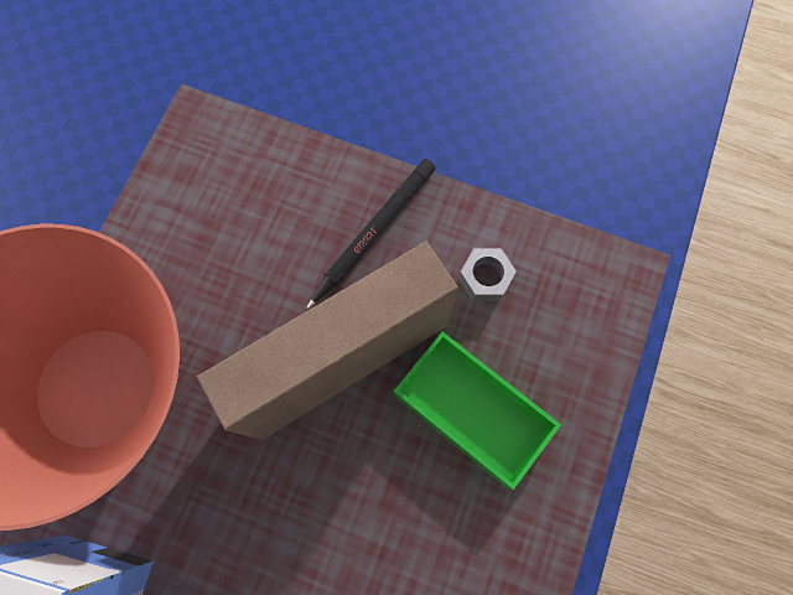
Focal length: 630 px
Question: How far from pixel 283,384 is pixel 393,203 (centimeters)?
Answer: 16.8

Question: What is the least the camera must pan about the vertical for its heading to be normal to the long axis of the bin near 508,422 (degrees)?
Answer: 39

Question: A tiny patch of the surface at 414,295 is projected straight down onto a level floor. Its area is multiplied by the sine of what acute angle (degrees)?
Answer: 90

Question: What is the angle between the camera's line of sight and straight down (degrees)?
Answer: 16

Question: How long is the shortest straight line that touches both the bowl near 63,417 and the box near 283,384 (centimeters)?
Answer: 1.1

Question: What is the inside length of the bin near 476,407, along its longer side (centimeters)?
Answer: 8.8

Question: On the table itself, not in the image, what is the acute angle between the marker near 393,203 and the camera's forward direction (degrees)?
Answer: 39

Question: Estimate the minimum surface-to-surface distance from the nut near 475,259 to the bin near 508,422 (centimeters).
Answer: 3.4

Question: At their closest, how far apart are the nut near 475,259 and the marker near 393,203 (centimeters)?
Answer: 5.9

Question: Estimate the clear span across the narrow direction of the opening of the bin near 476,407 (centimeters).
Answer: 4.4

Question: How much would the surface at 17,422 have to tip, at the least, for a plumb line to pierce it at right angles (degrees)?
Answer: 61

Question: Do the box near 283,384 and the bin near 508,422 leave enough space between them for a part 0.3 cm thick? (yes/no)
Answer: Yes

